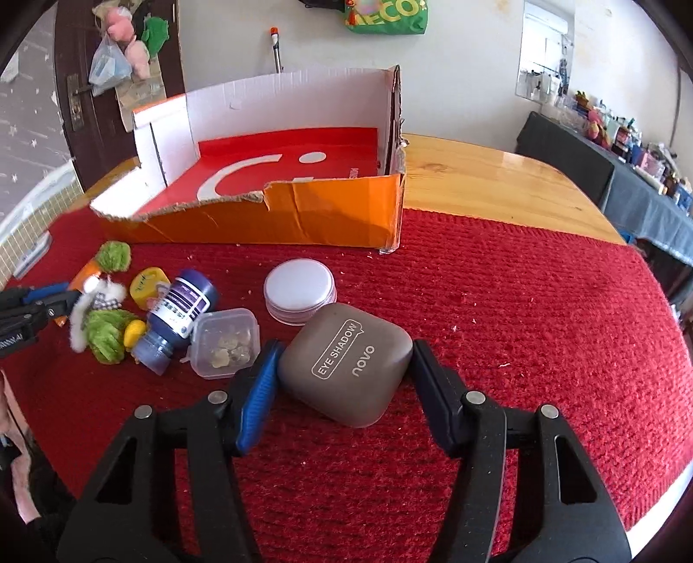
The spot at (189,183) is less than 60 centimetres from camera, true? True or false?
True.

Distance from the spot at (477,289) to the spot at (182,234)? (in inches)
approx 8.0 inches

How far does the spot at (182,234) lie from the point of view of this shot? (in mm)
The camera is 168 millimetres from the spot at (182,234).

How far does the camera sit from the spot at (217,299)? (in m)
It's 0.137 metres away.

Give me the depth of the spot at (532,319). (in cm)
Roughly 13.0 centimetres from the viewpoint.

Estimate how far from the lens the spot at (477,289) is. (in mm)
The spot at (477,289) sits about 148 millimetres away.

